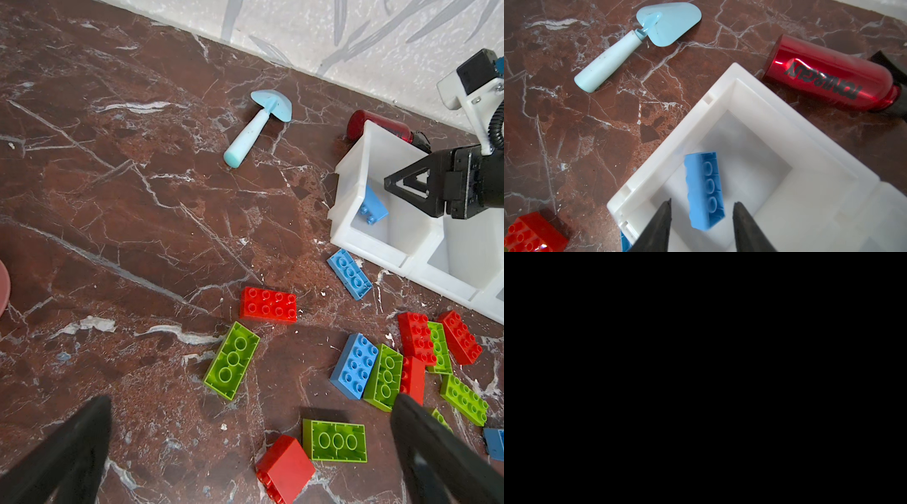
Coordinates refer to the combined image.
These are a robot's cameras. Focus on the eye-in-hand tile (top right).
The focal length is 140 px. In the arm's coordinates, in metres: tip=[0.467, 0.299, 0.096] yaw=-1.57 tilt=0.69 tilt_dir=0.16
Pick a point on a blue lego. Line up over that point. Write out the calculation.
Blue lego: at (704, 189)
Going straight down, the gripper lands at: (703, 195)
Offset right in the image: about 0.001 m
Offset up in the image: about 0.005 m
Image right, in the arm's axes = (cos(yaw), sin(yaw)) = (cos(-1.57), sin(-1.57)) = (0.001, -1.000)
Image up, in the arm's axes = (-sin(yaw), cos(yaw)) = (1.000, 0.001)
Move = offset right * image right + offset up * image up = 0.001 * (0.001, -1.000) + 0.005 * (1.000, 0.001) = (0.005, -0.001) m
Target = tip + move = (0.467, 0.299) + (0.005, -0.001) = (0.472, 0.298) m
Distance to move = sqrt(0.005^2 + (-0.001)^2) = 0.005 m
Lined up already (within 0.02 m)? 0.005 < 0.02, so yes
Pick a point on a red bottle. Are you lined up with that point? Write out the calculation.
Red bottle: at (831, 80)
Going straight down, the gripper lands at: (703, 195)
Offset right in the image: about 0.123 m
Offset up in the image: about 0.099 m
Image right, in the arm's axes = (cos(yaw), sin(yaw)) = (cos(-1.57), sin(-1.57)) = (0.001, -1.000)
Image up, in the arm's axes = (-sin(yaw), cos(yaw)) = (1.000, 0.001)
Move = offset right * image right + offset up * image up = 0.123 * (0.001, -1.000) + 0.099 * (1.000, 0.001) = (0.099, -0.123) m
Target = tip + move = (0.467, 0.299) + (0.099, -0.123) = (0.566, 0.176) m
Distance to move = sqrt(0.099^2 + (-0.123)^2) = 0.158 m
Lined up (within 0.02 m)? 0.158 >= 0.02, so no
